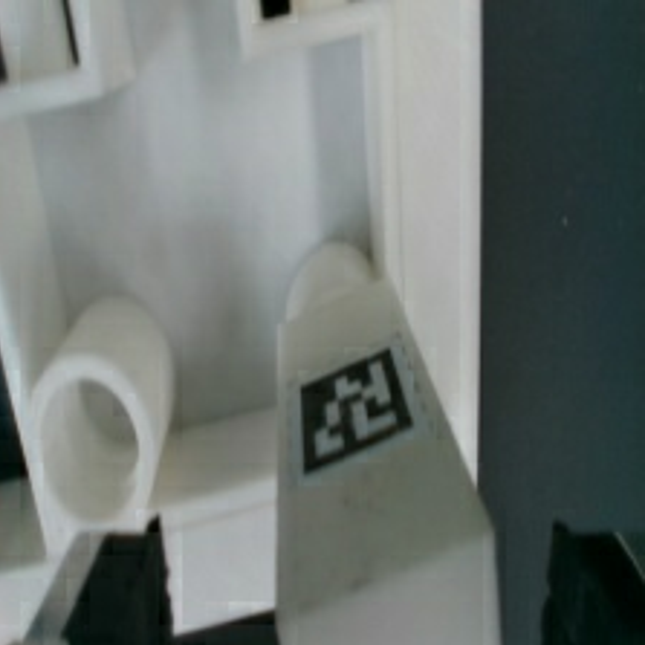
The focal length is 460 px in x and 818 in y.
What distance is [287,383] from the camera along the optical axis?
0.106m

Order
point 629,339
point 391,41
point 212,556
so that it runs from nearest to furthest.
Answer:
1. point 391,41
2. point 212,556
3. point 629,339

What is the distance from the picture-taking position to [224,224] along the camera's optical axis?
14.5cm

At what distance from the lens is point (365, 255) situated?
5.90 inches

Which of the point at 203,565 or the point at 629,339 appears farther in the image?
the point at 629,339

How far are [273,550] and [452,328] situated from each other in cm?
6.4

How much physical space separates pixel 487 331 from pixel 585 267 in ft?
0.119

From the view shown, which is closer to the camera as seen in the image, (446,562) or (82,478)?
(446,562)

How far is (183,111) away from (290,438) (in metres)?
0.075

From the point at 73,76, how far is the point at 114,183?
0.104ft

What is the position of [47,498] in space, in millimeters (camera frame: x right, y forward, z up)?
(-77, 130, -28)

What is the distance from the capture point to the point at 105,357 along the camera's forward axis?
127 millimetres

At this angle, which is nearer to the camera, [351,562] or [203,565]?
[351,562]

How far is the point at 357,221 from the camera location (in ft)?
0.486

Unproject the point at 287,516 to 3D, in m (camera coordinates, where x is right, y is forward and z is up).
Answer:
(-0.006, 0.080, -0.019)

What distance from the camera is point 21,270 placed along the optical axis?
127 mm

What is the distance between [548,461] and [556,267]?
4.4cm

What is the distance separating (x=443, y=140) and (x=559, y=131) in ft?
0.188

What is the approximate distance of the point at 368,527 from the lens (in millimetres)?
72

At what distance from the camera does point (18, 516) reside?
0.145m

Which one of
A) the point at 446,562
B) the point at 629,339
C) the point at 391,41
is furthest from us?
the point at 629,339

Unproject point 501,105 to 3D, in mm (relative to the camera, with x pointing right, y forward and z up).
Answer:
(57, 146, 39)

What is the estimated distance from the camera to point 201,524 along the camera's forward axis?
0.442 feet
